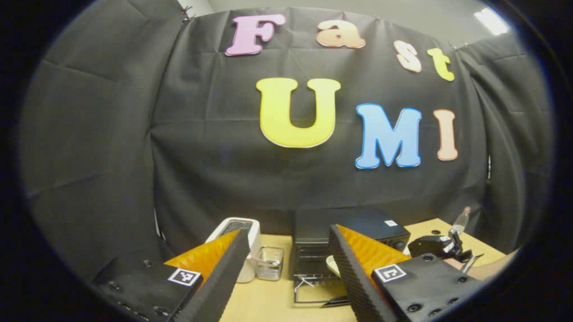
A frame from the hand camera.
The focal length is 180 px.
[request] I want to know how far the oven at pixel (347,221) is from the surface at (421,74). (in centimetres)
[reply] 94.3
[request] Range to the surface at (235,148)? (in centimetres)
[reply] 70.9
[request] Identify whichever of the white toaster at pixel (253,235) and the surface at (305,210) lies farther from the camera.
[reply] surface at (305,210)
